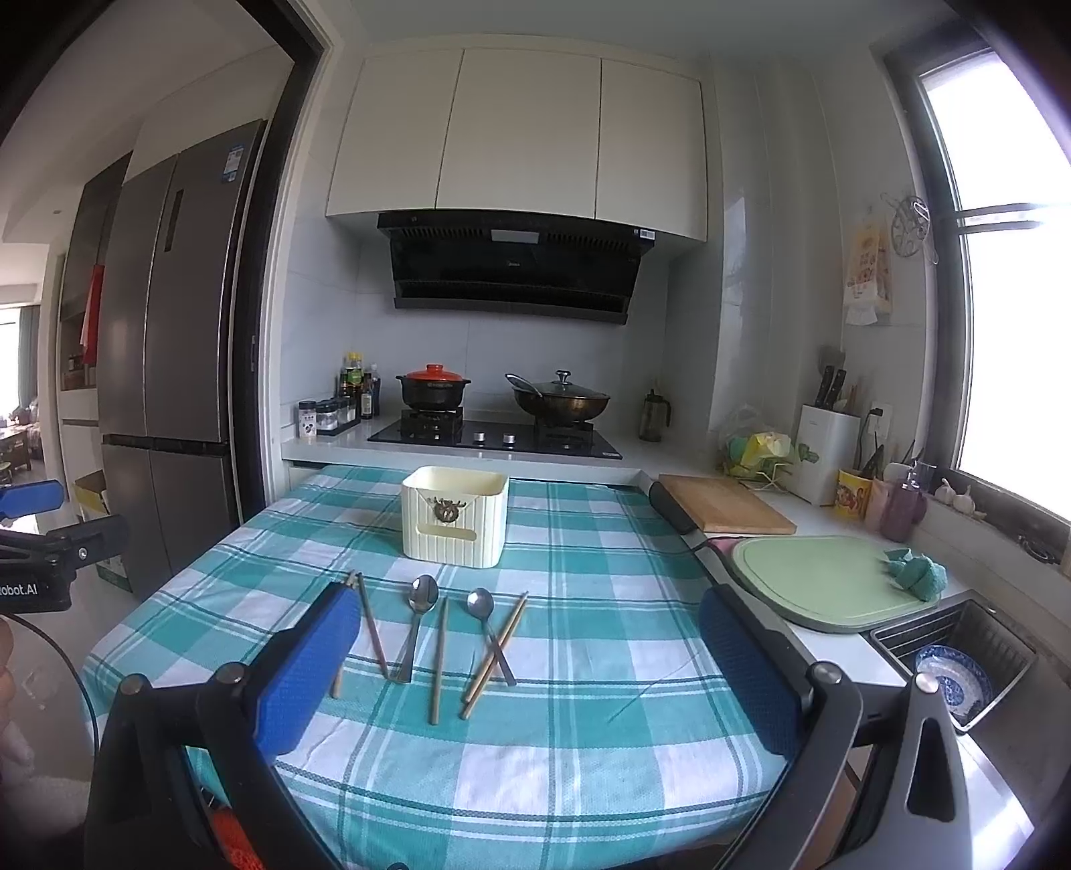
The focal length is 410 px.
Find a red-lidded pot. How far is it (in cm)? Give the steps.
Position in the image: (433, 388)
Opposite edges: (401, 387), (464, 387)
Apparent span = 464 - 401 = 63 px
Actual span ≈ 20.5 cm
Distance = focal length × actual span / apparent span = 410 × 20.5 / 63 = 133.4 cm
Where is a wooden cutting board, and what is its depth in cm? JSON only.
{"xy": [723, 506], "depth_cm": 76.9}
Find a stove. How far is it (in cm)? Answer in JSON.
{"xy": [418, 427], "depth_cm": 128.6}
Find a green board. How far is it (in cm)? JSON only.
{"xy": [827, 584], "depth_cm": 46.9}
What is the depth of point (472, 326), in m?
1.54
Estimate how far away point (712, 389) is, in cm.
113.2
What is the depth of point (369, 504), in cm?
84.1
